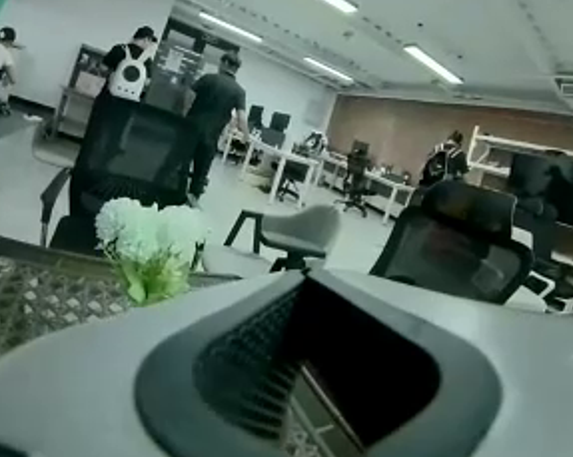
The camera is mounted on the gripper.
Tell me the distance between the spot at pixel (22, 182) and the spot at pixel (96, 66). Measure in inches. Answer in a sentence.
As the crow flies, the spot at pixel (22, 182) to the spot at pixel (96, 66) is 81 in.
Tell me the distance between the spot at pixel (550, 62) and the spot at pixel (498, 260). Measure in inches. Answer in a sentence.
As the crow flies, the spot at pixel (550, 62) to the spot at pixel (498, 260) is 139 in.
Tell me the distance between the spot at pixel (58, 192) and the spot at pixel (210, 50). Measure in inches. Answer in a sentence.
As the crow flies, the spot at pixel (58, 192) to the spot at pixel (210, 50) is 180 in.
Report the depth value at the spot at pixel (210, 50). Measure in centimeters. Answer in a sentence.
The distance between the lens and the spot at pixel (210, 50) is 438 cm.
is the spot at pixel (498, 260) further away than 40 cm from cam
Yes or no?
yes
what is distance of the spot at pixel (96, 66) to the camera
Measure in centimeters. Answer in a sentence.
The distance between the lens and the spot at pixel (96, 66) is 321 cm.
